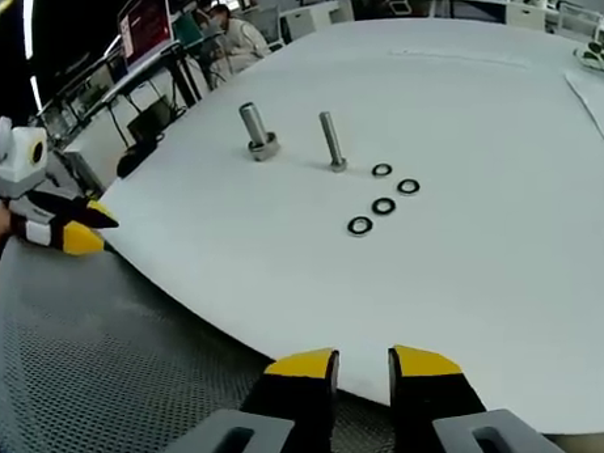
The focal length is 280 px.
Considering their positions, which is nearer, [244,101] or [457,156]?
[457,156]

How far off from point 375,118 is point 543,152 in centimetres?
20.2

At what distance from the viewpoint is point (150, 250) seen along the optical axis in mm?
289

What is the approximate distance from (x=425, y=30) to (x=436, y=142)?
25.30 inches

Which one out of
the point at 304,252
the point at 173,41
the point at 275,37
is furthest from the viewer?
the point at 275,37

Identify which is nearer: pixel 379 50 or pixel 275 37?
pixel 379 50

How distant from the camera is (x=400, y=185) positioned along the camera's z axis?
22.5 centimetres

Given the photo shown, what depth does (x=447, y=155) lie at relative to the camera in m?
0.233

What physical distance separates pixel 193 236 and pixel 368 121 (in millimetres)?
240

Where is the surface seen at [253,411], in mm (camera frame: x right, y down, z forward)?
(-17, 55, 68)

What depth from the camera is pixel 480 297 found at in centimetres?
14.2

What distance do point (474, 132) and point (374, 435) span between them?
0.957 ft

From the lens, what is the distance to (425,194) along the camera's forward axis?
0.692ft

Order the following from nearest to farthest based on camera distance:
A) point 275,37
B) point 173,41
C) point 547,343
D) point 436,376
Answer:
point 436,376
point 547,343
point 173,41
point 275,37

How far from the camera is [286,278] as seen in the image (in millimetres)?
203

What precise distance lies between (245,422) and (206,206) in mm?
269

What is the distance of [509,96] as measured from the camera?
0.907 feet

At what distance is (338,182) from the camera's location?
0.828ft

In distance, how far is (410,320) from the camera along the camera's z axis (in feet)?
0.496

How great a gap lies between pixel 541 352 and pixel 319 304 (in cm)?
14.9

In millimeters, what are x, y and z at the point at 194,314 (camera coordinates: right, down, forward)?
(-93, 73, 213)

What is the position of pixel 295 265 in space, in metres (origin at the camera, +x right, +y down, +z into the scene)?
(-0.005, 0.029, 0.208)
